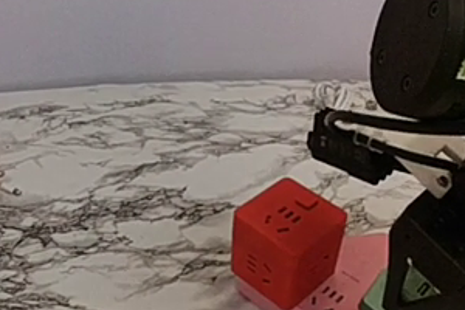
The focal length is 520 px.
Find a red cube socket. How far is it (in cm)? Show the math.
Location: (287, 233)
Edges: (256, 289), (312, 194)
Apparent size = √((312 - 256)² + (289 - 194)²) = 110 px
True size ≈ 7.7 cm
Distance from the camera = focal length × true size / apparent size = 520 × 7.7 / 110 = 36.4 cm
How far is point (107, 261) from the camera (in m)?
0.42
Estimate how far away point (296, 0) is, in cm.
82.1
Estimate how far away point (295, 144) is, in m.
0.66
